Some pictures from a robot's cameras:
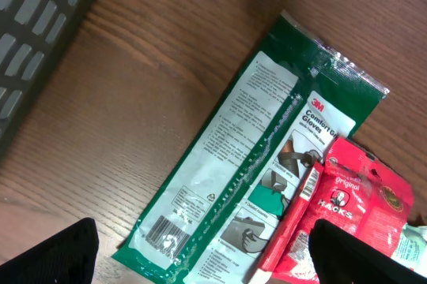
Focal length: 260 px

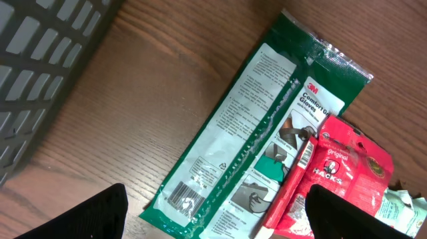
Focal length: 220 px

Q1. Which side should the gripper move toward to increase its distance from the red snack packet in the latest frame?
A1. left

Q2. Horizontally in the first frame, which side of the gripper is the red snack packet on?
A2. right

